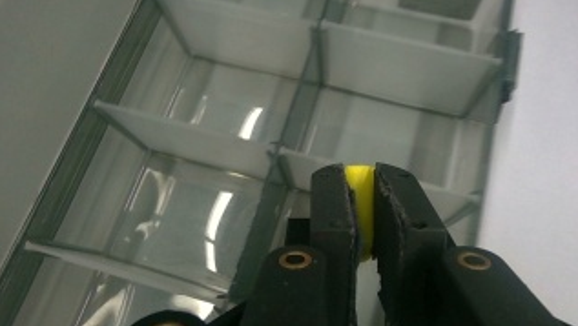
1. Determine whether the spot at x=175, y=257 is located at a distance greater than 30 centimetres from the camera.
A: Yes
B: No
B
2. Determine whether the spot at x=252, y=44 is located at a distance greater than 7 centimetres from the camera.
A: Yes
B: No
A
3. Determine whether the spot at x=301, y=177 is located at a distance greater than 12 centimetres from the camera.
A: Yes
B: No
A
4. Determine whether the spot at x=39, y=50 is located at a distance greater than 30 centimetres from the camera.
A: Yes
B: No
B
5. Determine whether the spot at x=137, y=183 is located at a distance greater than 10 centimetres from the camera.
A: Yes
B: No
A
